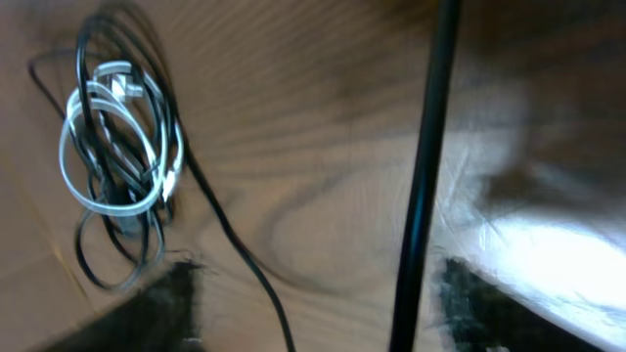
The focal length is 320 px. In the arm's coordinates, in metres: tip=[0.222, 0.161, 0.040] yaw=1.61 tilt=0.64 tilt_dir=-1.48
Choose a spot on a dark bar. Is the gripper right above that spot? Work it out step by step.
Dark bar: pixel (444, 39)
Going straight down, the gripper lands at: (386, 211)
Error right in the image ≈ 0.013 m
Error up in the image ≈ 0.068 m
Image right, in the arm's axes = (cos(yaw), sin(yaw)) = (cos(1.61), sin(1.61)) = (-0.039, 0.999)
Image up, in the arm's axes = (-sin(yaw), cos(yaw)) = (-0.999, -0.039)
Move = error right × image right + error up × image up = 0.013 × (-0.039, 0.999) + 0.068 × (-0.999, -0.039) = (-0.068, 0.010) m
New position = tip + move = (0.222, 0.161) + (-0.068, 0.010) = (0.154, 0.171) m
Distance to move = √((-0.068)² + 0.010²) = 0.069 m
Lined up (within 0.02 m)? 0.069 ≥ 0.02, so no
